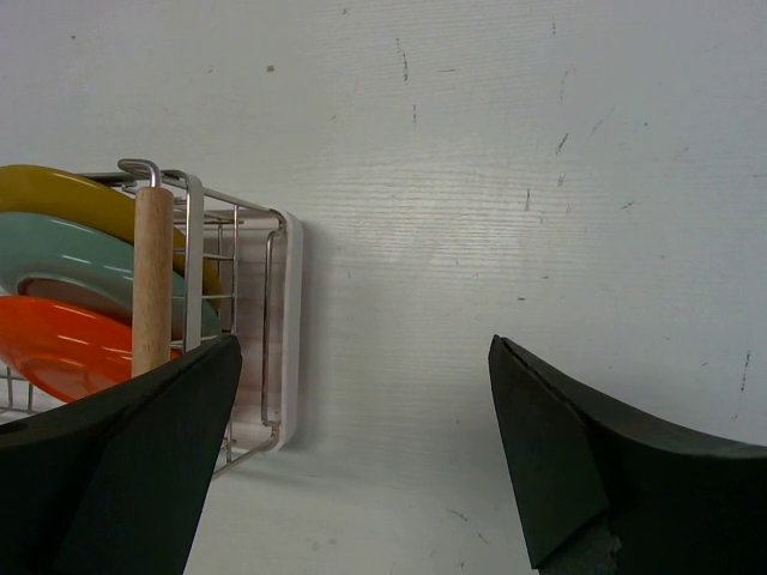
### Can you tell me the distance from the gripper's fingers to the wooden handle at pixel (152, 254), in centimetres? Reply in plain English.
The gap between the jaw tips and the wooden handle at pixel (152, 254) is about 10.5 cm.

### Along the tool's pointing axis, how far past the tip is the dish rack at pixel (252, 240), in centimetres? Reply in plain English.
Only counting the approach direction, the dish rack at pixel (252, 240) is forward of the fingertip plane by 17.6 cm.

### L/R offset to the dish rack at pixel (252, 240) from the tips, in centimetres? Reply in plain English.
The left/right displacement of the dish rack at pixel (252, 240) relative to the tool tip is 9.5 cm to the left.

